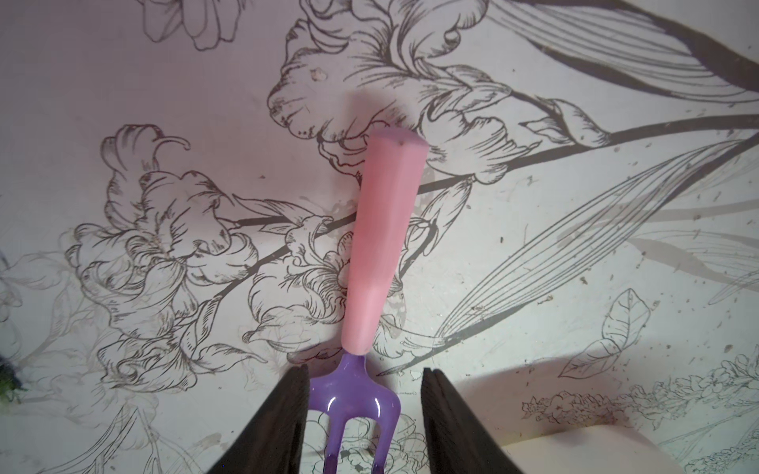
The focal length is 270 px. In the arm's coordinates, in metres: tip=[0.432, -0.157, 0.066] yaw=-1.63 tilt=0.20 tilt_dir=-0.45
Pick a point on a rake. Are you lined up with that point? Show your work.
Rake: pixel (380, 247)
Spot straight below the gripper: (361, 321)
Offset right in the picture ≈ 0.008 m
Offset up in the picture ≈ 0.037 m
Picture right, in the arm's axes = (cos(yaw), sin(yaw)) = (cos(-1.63), sin(-1.63)) = (-0.059, -0.998)
Picture up, in the arm's axes = (-sin(yaw), cos(yaw)) = (0.998, -0.059)
Move = offset right × picture right + offset up × picture up = 0.008 × (-0.059, -0.998) + 0.037 × (0.998, -0.059) = (0.036, -0.010) m
New position = tip + move = (0.432, -0.157) + (0.036, -0.010) = (0.468, -0.167) m
Distance to move = √(0.036² + (-0.010)²) = 0.037 m
Lined up (within 0.02 m)? 0.037 ≥ 0.02, so no
